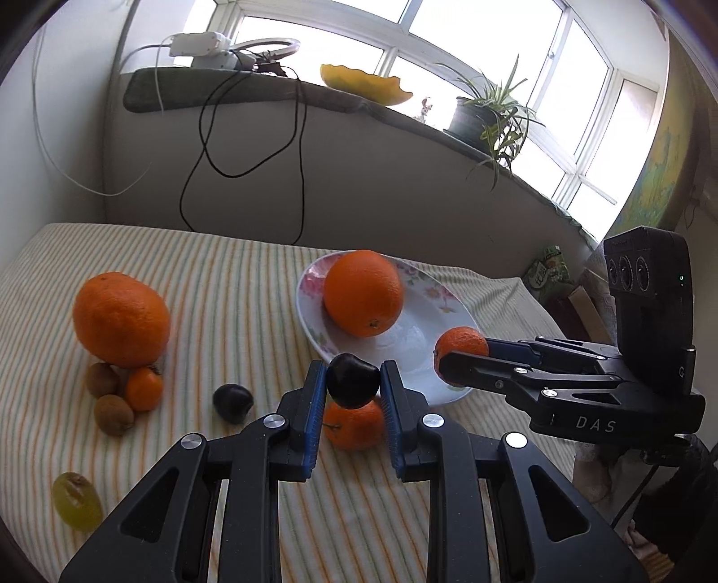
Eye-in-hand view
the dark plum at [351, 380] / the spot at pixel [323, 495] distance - 3 in
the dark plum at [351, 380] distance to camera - 5 in
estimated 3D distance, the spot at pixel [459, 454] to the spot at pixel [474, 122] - 25 in
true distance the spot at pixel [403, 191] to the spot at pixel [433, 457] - 21 in
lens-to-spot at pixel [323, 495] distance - 5 in
